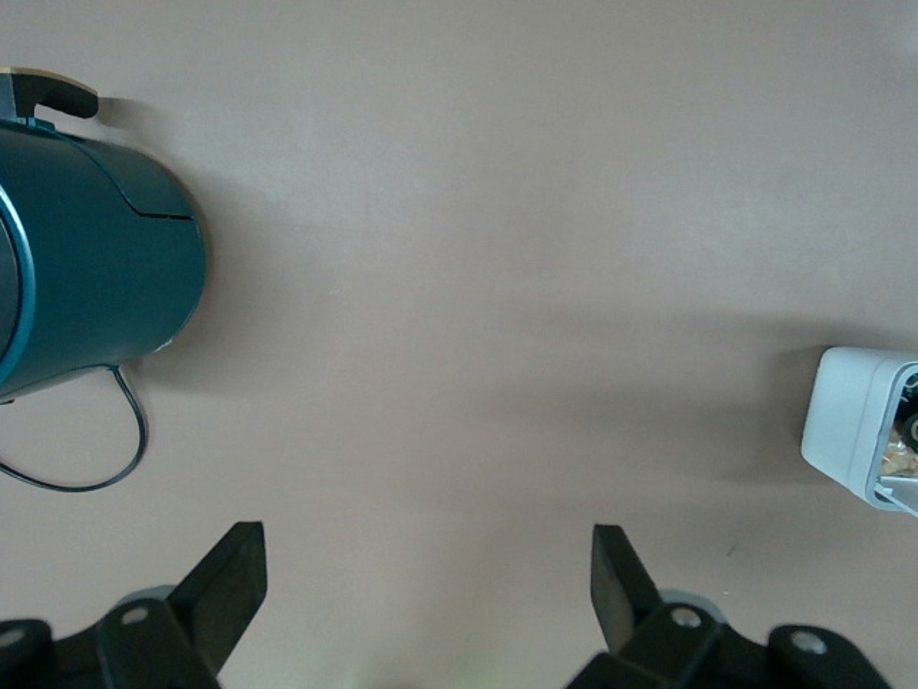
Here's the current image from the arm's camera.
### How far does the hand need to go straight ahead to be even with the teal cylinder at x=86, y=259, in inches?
Close to 9.9in.

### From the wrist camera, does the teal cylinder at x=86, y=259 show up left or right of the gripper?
Left, no doubt.

